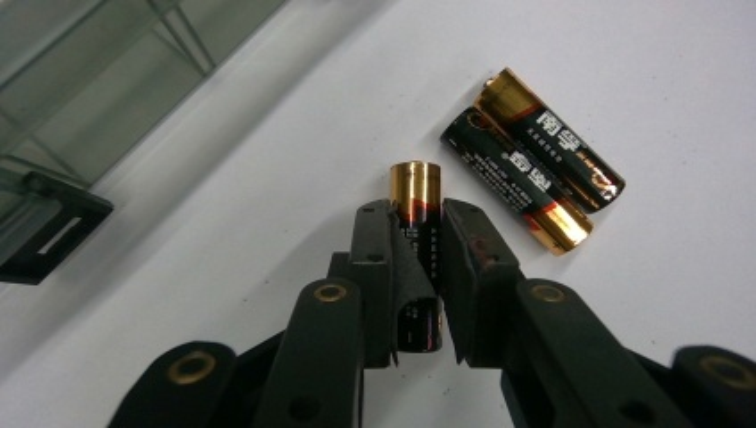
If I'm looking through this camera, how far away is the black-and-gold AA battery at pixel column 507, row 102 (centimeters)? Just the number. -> 10.9
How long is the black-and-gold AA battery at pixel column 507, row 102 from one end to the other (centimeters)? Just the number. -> 4.8
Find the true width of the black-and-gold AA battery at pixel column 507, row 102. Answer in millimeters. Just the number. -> 12
